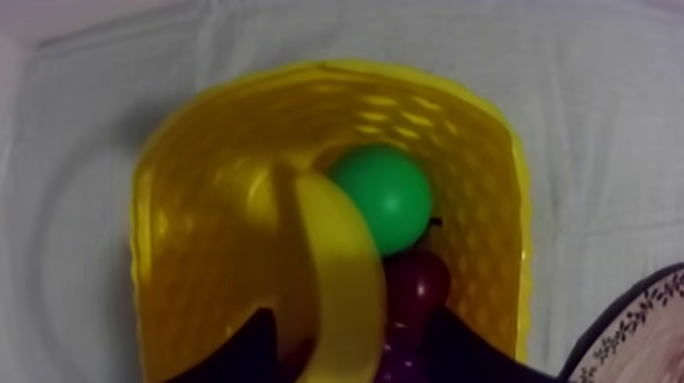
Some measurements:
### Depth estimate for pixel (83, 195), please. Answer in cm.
About 30.4 cm.

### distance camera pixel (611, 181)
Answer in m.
About 0.279 m.

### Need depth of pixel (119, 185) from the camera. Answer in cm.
About 30.2 cm.

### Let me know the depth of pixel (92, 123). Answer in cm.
About 30.5 cm.

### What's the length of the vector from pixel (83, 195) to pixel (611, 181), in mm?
About 467 mm.

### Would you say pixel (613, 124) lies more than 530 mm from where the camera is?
No.

